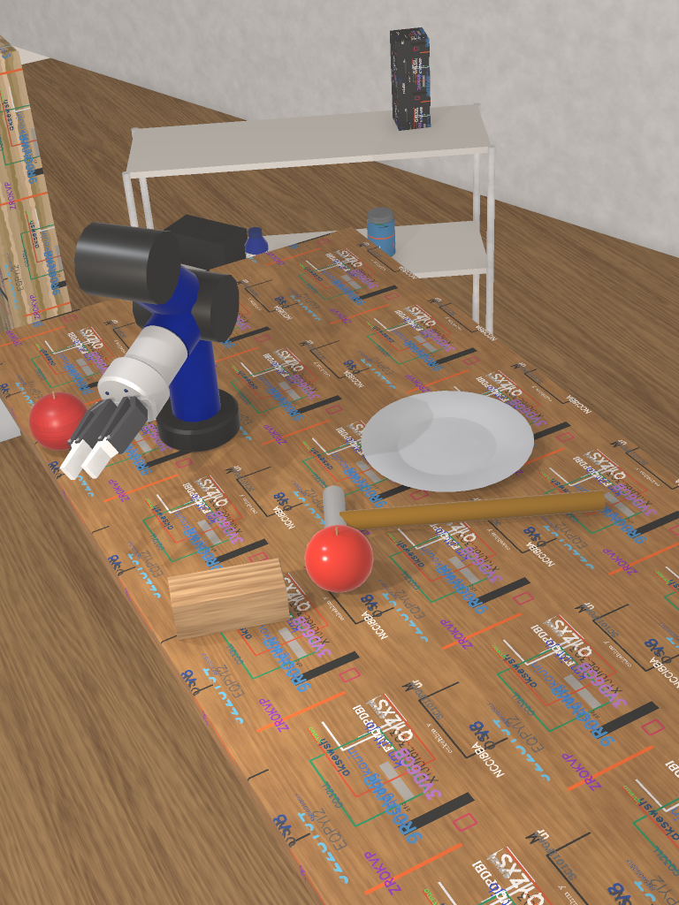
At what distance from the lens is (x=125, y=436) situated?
150.5cm

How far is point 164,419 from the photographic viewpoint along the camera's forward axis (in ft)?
5.756

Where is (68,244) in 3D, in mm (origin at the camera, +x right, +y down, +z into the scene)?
(-890, -684, 4319)

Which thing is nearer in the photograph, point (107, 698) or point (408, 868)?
point (408, 868)

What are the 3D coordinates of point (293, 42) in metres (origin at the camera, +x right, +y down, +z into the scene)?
(-0.166, -1.467, 4.708)

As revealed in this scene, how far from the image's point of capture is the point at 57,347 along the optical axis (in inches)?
78.24

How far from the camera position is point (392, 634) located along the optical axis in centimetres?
145.3

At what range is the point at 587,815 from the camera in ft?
4.077

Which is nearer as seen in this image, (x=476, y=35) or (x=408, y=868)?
(x=408, y=868)

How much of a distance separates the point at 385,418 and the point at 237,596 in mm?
420

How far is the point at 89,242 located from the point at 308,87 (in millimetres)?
3444

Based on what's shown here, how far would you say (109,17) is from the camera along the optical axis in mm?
5364

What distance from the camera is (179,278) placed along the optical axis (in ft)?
5.142

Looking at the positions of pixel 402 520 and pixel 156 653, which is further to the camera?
pixel 156 653

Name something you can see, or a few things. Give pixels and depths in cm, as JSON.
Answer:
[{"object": "block", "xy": [228, 598], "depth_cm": 144.2}, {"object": "plate", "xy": [447, 441], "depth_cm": 173.0}]

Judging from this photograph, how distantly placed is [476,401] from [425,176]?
9.616 feet

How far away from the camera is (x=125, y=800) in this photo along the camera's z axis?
2.459 meters

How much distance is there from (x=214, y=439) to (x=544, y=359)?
2007 millimetres
